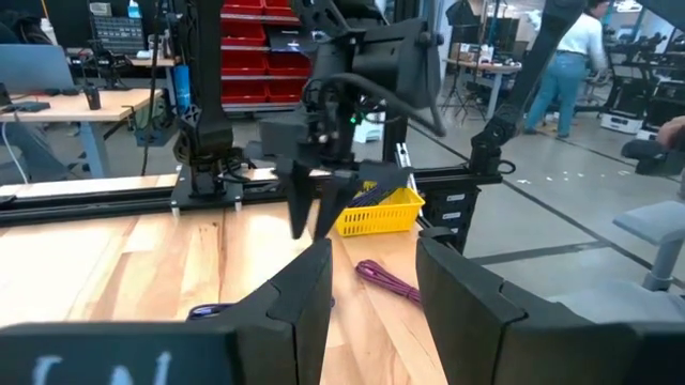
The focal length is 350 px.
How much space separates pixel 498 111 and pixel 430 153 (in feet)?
8.83

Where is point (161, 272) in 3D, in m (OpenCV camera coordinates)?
(-0.254, 0.105, 0.475)

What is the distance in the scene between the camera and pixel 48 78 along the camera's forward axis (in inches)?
73.45

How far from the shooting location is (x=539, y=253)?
1.97 meters

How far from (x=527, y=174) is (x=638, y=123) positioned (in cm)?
223.3

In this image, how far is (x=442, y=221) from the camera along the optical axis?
0.80m

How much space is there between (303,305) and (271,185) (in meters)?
0.66

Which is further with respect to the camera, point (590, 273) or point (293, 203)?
point (590, 273)

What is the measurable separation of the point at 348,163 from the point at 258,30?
14.482 ft

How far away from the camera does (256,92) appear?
173.32 inches

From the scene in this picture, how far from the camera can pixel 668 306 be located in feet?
2.29

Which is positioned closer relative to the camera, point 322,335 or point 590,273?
point 322,335

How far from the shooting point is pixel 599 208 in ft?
8.41

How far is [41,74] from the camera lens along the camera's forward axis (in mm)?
1846

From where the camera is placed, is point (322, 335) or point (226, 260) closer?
point (322, 335)

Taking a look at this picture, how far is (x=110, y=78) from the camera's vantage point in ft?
6.72

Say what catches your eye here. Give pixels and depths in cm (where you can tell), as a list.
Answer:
- magenta cable [386, 280]
- yellow basket [374, 209]: 55.1 cm

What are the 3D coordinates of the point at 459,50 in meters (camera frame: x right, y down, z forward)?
(1.421, -1.804, 4.289)
